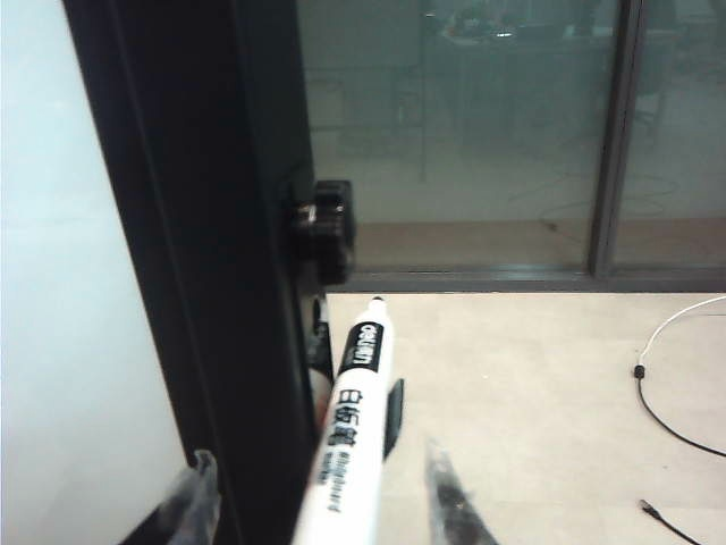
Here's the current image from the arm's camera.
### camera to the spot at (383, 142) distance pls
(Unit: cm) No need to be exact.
163 centimeters

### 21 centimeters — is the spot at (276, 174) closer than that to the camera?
Yes

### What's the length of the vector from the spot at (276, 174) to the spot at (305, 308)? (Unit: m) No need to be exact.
0.03 meters

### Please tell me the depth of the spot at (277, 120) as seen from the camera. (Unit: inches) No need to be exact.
3 inches

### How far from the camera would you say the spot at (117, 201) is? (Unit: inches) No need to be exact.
4 inches

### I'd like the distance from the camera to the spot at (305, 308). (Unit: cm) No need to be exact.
11 centimeters

